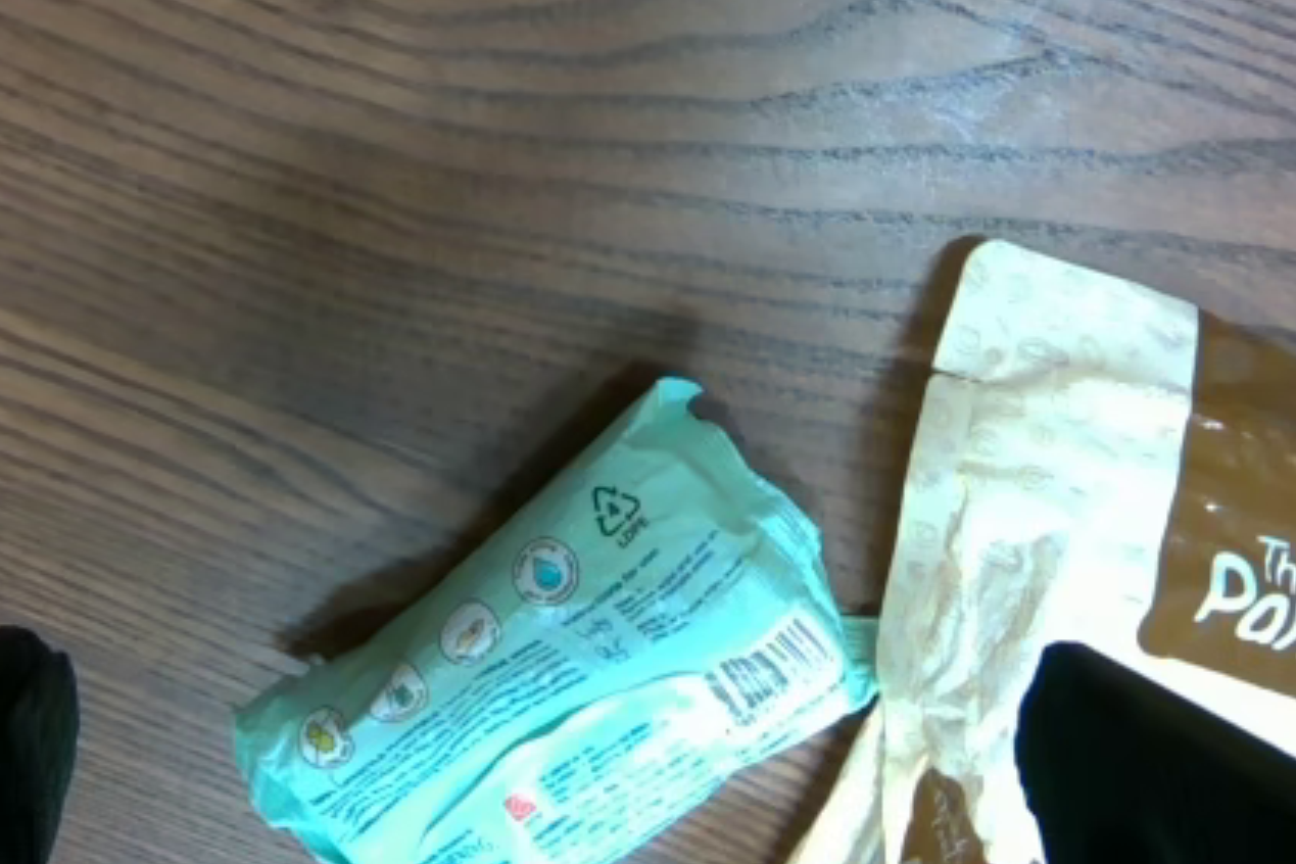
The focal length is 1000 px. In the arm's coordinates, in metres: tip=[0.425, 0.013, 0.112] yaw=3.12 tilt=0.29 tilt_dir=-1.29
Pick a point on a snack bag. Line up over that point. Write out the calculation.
Snack bag: at (1208, 507)
Where the gripper would land: (578, 398)
Gap right in the image ~ 0.110 m
Gap up in the image ~ -0.009 m
Image right, in the arm's axes = (cos(yaw), sin(yaw)) = (cos(3.12), sin(3.12)) = (-1.000, 0.022)
Image up, in the arm's axes = (-sin(yaw), cos(yaw)) = (-0.022, -1.000)
Move = gap right * image right + gap up * image up = 0.110 * (-1.000, 0.022) + (-0.009) * (-0.022, -1.000) = (-0.110, 0.011) m
Goal = tip + move = (0.425, 0.013) + (-0.110, 0.011) = (0.315, 0.024) m
Length of the move = sqrt((-0.110)**2 + 0.011**2) = 0.111 m
Lined up to begin with (within 0.02 m)? 0.111 >= 0.02, so no
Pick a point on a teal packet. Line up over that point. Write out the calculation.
Teal packet: at (629, 651)
Where the gripper would land: (578, 398)
Gap right in the image ~ 0.011 m
Gap up in the image ~ -0.044 m
Image right, in the arm's axes = (cos(yaw), sin(yaw)) = (cos(3.12), sin(3.12)) = (-1.000, 0.022)
Image up, in the arm's axes = (-sin(yaw), cos(yaw)) = (-0.022, -1.000)
Move = gap right * image right + gap up * image up = 0.011 * (-1.000, 0.022) + (-0.044) * (-0.022, -1.000) = (-0.010, 0.044) m
Goal = tip + move = (0.425, 0.013) + (-0.010, 0.044) = (0.415, 0.057) m
Length of the move = sqrt((-0.010)**2 + 0.044**2) = 0.045 m
Lined up to begin with (within 0.02 m)? 0.045 >= 0.02, so no
